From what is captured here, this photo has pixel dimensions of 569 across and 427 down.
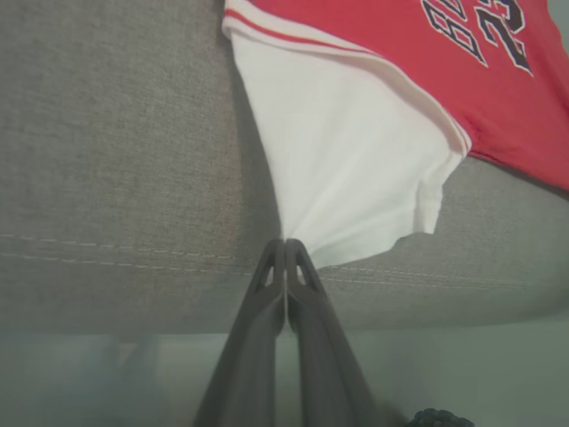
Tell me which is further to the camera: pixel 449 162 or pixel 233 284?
pixel 449 162

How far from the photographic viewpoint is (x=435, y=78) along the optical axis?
19.6 centimetres

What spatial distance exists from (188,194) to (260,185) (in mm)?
35

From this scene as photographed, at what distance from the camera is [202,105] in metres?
0.14

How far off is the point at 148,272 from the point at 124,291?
0.01 m

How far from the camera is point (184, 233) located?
0.413 feet

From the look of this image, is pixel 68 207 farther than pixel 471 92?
No

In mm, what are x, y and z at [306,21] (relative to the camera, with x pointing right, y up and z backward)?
(11, 98, -151)

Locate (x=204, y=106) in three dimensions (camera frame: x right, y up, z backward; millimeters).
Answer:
(-36, 49, -135)

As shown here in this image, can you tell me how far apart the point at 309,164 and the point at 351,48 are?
0.07m

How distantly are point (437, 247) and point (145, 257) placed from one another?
0.594 feet

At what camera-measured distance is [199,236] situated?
0.13 m

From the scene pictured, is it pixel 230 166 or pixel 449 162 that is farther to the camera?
pixel 449 162

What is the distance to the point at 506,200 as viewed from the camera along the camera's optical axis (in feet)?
0.79

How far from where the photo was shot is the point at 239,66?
140mm

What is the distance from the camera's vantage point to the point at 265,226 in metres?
0.14

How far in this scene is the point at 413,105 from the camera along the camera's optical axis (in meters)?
0.18

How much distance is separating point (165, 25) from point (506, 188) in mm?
271

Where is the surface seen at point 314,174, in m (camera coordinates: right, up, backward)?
(0.014, 0.018, -0.140)

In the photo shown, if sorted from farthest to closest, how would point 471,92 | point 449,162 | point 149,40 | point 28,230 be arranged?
1. point 471,92
2. point 449,162
3. point 149,40
4. point 28,230

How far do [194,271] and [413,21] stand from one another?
0.21 m

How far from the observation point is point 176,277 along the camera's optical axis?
0.412 feet

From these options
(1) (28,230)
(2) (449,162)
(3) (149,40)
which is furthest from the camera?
(2) (449,162)
